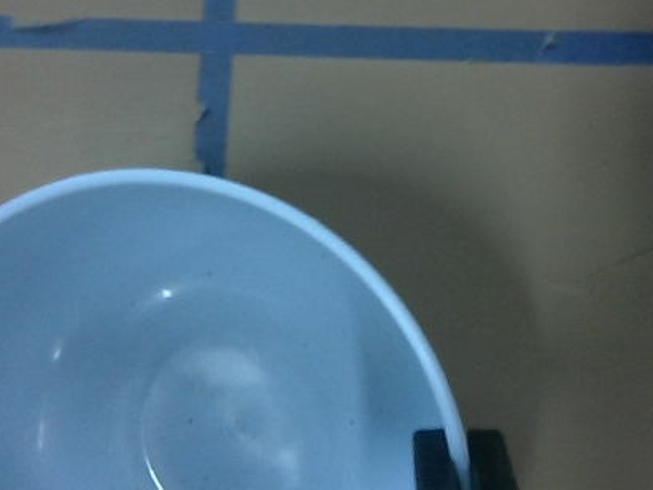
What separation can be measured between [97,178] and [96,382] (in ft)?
0.224

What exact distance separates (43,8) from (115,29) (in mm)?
23

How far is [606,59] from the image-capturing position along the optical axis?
0.213 m

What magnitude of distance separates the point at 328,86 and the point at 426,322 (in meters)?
0.078

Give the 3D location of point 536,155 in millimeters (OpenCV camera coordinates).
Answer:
(63, -27, 217)

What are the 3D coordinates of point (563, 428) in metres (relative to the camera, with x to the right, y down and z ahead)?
(0.072, 0.056, 0.220)

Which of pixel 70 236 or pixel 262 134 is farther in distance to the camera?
pixel 262 134

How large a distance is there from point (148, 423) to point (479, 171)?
0.118 metres

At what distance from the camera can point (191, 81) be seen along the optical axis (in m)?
0.229

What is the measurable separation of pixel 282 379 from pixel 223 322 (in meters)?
0.022

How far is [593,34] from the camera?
21.4cm

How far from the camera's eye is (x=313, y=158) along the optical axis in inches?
8.88

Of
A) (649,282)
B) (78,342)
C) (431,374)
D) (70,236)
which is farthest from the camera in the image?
(649,282)

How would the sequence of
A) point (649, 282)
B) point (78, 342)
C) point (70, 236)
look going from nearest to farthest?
point (70, 236), point (78, 342), point (649, 282)

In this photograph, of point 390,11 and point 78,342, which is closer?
point 78,342

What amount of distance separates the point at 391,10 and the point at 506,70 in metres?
0.039

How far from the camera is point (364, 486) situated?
0.189m

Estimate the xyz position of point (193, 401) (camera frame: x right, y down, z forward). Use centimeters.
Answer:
(-3.5, 4.2, 20.5)

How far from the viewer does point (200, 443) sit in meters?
0.205

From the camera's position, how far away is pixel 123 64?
0.759 feet

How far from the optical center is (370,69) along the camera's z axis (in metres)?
0.222

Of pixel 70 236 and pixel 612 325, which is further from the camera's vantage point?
pixel 612 325

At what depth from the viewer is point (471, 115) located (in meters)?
0.219
